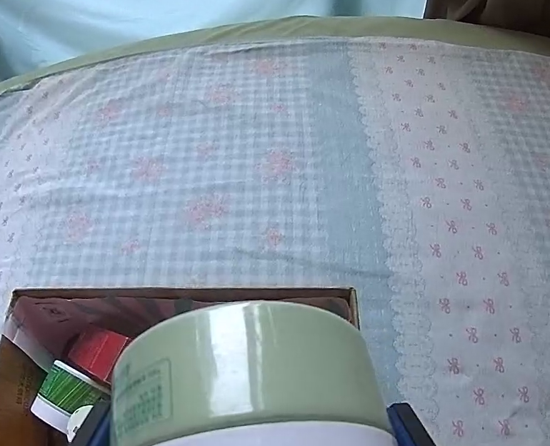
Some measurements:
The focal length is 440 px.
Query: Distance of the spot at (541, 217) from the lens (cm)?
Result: approx. 44.8 centimetres
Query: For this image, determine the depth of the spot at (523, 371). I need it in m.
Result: approx. 0.359 metres
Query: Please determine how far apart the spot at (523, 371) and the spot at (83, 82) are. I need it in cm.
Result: approx. 77.1 centimetres
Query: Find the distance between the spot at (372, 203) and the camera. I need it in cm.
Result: approx. 48.0 centimetres
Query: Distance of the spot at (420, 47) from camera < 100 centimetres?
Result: yes
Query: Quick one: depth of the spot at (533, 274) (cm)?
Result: approx. 41.2 centimetres
